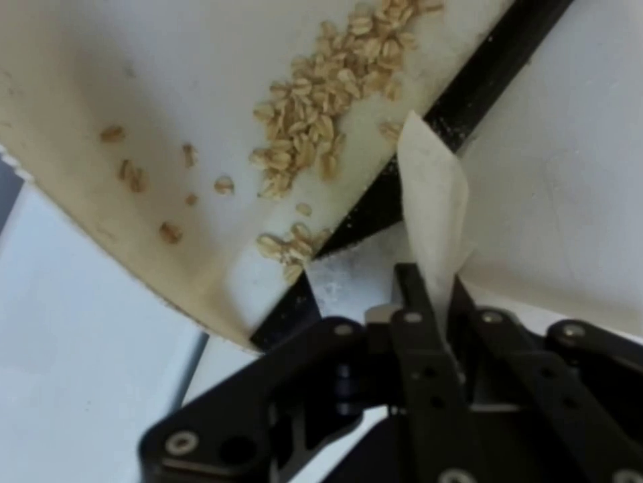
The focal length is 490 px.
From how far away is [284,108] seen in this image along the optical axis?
181mm

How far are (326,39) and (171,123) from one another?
0.218 feet

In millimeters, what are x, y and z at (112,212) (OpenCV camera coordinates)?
(-71, -10, 169)

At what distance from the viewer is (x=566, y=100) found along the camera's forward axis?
0.182 meters

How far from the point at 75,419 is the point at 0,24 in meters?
0.136

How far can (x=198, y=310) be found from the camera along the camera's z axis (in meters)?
0.169

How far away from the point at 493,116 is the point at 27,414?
0.202m

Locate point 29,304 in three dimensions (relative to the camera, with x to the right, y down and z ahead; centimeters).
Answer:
(-10.6, 2.3, 18.2)

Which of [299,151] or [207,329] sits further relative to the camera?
[299,151]

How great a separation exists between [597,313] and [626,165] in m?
0.056

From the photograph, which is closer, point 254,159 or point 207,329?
point 207,329

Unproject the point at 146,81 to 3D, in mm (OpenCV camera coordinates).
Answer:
(-67, -61, 189)

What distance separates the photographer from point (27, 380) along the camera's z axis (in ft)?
0.588

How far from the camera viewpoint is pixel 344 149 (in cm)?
17.9

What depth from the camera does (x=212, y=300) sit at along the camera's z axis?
0.588ft

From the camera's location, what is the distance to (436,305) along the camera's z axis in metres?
0.145

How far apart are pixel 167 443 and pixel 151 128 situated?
0.439 ft

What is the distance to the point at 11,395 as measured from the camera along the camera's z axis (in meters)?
0.179

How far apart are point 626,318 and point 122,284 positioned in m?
0.181

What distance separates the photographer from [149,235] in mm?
178

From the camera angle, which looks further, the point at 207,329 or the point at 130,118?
the point at 130,118
